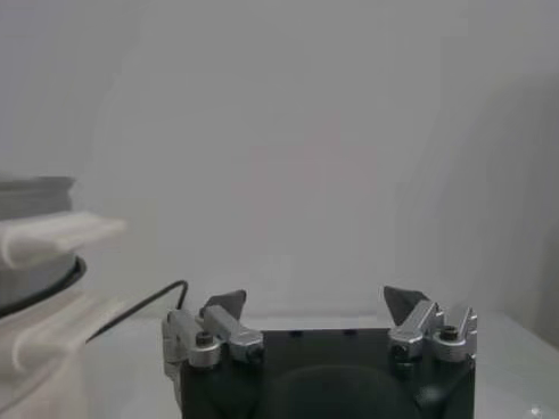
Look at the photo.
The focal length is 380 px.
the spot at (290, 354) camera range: 14.7 centimetres
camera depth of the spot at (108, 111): 55.3 centimetres
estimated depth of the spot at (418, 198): 59.4 centimetres
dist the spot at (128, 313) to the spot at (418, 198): 47.3 centimetres
